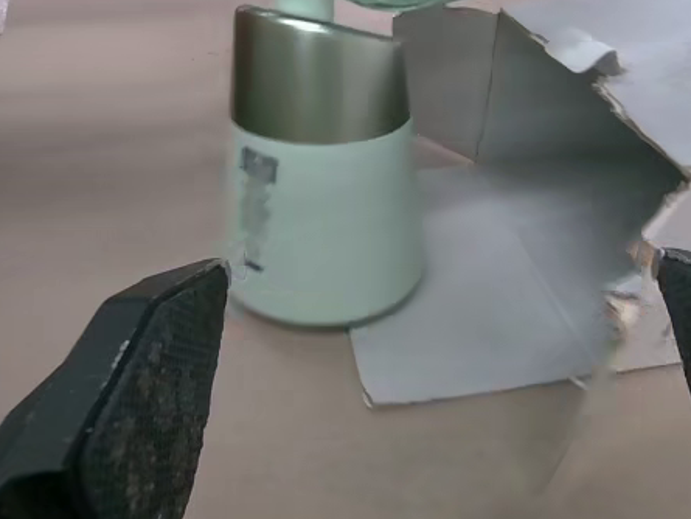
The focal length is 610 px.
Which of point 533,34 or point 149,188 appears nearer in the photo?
point 533,34

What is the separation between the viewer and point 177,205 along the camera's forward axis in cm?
28.3

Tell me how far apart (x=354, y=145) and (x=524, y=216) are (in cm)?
11.2

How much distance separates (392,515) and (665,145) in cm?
13.0

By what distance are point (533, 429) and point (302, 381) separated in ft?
0.250

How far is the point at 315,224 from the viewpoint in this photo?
0.692 ft

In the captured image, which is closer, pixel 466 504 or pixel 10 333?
pixel 466 504

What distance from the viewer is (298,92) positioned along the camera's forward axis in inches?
7.68

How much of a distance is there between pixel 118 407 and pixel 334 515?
122 mm

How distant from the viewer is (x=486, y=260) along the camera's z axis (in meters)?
0.255

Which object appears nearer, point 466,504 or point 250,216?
point 466,504

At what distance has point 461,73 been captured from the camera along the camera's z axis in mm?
294

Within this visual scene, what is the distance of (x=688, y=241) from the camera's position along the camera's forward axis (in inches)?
6.63

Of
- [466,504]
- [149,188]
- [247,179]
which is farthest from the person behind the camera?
[149,188]

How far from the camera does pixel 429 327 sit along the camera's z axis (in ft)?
0.739

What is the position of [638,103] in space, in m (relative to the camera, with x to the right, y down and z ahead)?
(0.095, -0.051, 0.189)

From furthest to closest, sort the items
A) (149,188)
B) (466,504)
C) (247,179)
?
(149,188)
(247,179)
(466,504)

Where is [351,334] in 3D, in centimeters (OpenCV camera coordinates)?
(0.2, 2.7, 22.2)

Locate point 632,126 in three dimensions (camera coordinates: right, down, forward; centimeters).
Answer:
(8.8, -4.1, 18.0)

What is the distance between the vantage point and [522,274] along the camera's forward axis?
0.248 meters

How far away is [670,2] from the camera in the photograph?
0.250 meters

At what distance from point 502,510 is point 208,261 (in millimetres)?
122
